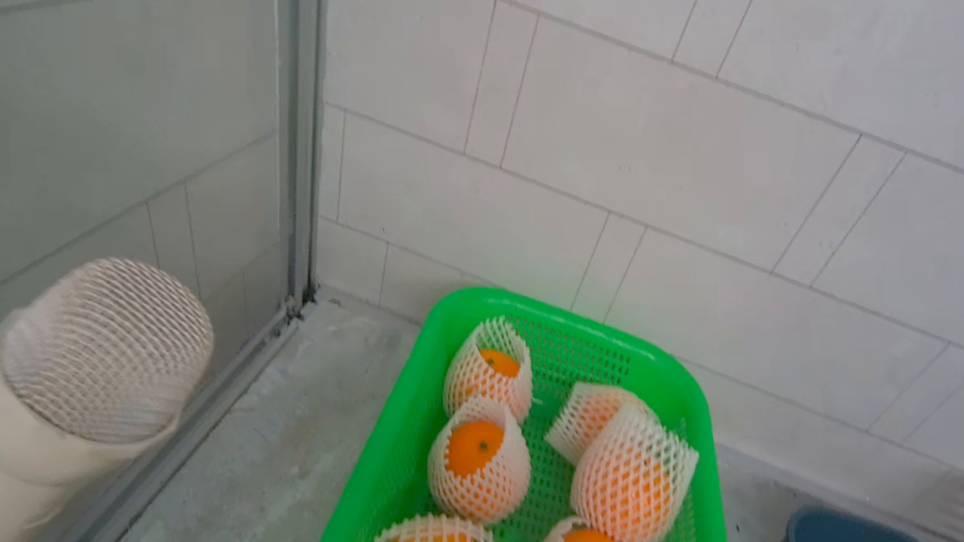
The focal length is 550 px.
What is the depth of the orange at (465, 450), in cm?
39.5
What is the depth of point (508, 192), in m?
0.53
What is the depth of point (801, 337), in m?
0.54
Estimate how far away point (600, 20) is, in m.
0.44
